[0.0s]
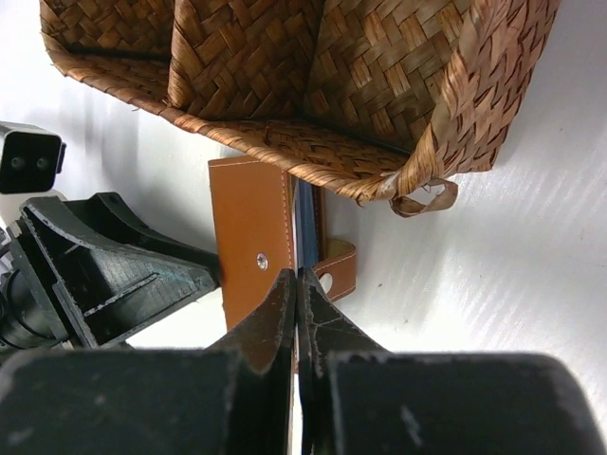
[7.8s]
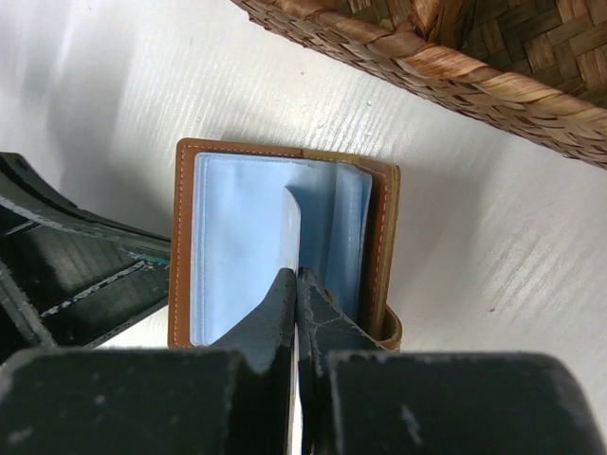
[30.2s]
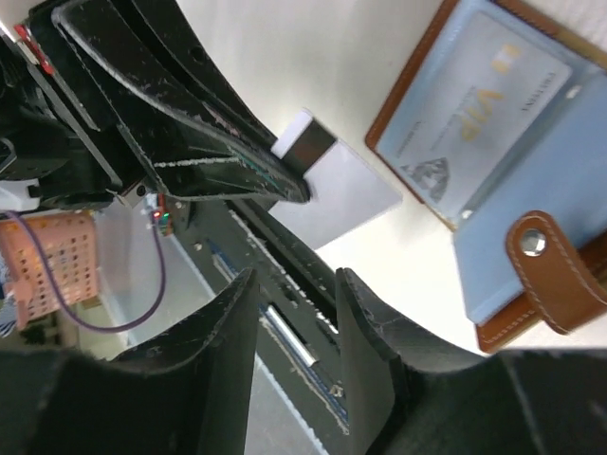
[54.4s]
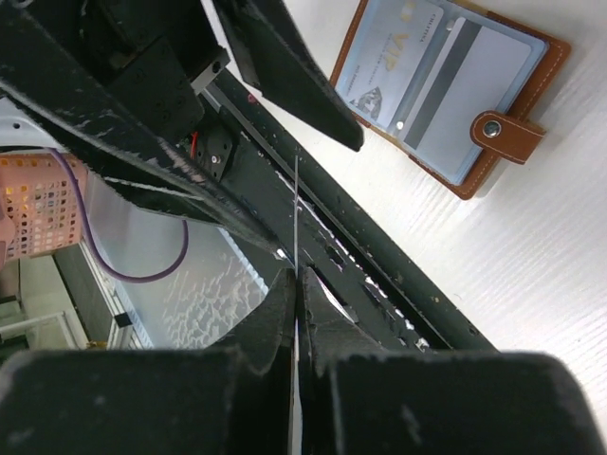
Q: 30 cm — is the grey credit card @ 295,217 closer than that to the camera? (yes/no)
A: no
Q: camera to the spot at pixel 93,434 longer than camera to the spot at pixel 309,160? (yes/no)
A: no
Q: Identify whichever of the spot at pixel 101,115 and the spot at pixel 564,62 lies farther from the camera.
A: the spot at pixel 564,62
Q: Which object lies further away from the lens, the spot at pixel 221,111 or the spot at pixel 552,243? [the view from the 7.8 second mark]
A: the spot at pixel 221,111
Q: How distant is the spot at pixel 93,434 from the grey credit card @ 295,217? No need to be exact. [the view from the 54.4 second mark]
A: 37 cm
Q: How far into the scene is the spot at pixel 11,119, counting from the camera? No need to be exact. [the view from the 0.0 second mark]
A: 41 cm
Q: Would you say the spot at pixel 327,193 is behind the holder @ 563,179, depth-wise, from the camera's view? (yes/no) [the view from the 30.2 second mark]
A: yes
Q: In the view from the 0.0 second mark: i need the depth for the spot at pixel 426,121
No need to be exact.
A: 17 cm
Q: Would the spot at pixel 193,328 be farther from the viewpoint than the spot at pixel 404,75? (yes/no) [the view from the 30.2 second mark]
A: no
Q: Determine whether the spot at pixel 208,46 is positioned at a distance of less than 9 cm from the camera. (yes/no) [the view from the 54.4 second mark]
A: no
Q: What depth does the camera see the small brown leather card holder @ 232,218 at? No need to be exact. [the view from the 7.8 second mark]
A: 19 cm
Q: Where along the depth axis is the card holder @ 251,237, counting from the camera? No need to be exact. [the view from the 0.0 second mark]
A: 20 cm
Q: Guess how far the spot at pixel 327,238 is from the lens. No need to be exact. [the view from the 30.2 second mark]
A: 21 cm
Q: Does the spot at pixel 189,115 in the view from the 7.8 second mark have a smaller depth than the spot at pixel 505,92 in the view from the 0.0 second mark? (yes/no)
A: no
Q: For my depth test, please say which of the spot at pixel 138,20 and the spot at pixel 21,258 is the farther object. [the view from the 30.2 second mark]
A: the spot at pixel 21,258
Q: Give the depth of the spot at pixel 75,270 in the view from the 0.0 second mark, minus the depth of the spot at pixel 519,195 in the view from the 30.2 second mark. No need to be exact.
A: 7 cm
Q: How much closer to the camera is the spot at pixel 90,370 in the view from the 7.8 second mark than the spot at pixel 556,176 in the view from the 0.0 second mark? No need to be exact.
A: 12 cm
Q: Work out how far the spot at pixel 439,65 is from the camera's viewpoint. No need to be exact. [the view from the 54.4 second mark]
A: 27 cm
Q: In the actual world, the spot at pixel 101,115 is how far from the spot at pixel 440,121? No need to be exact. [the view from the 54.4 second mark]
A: 21 cm
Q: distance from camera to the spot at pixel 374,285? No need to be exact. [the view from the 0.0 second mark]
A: 20 cm
